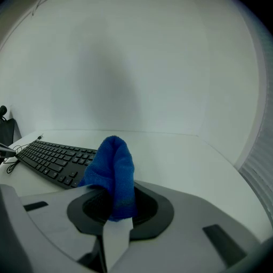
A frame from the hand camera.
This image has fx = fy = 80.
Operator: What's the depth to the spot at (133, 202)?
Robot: It's 7.1 centimetres away.
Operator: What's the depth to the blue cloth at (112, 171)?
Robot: It's 8.7 centimetres away.
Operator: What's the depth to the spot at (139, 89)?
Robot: It's 33.3 centimetres away.
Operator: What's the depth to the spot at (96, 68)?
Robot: It's 27.5 centimetres away.
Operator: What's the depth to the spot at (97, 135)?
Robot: It's 32.4 centimetres away.
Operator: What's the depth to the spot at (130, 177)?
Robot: It's 8.4 centimetres away.
